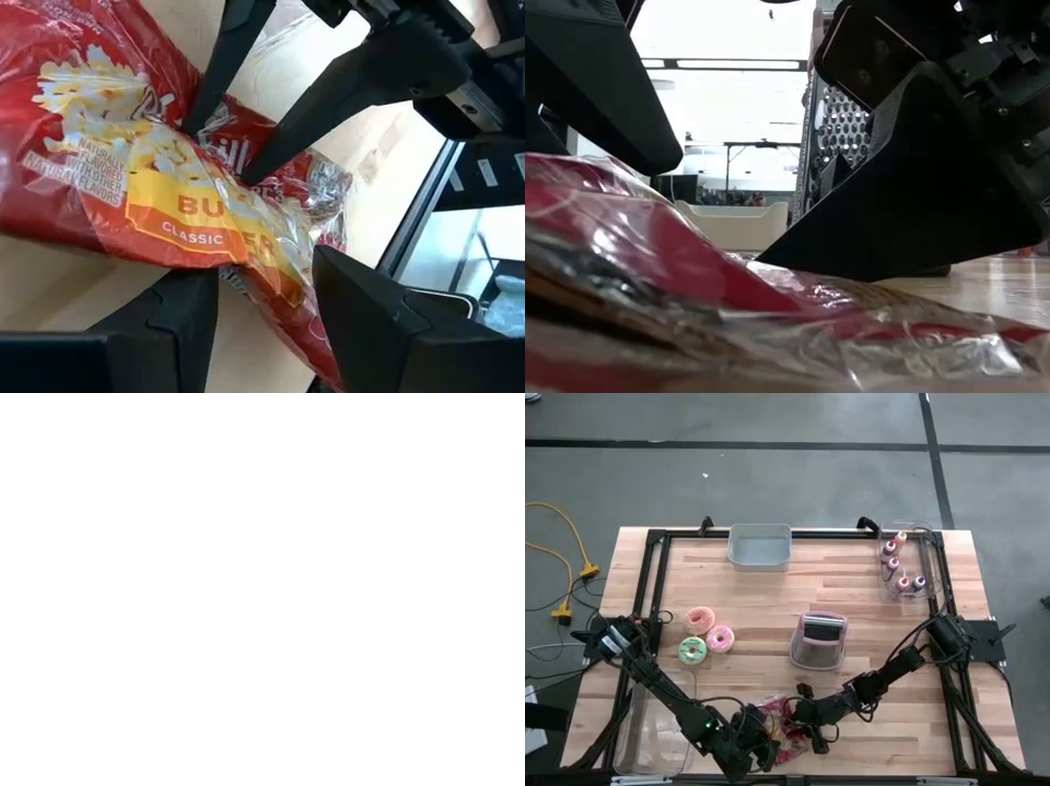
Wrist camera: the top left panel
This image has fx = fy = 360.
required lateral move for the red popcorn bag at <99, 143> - left
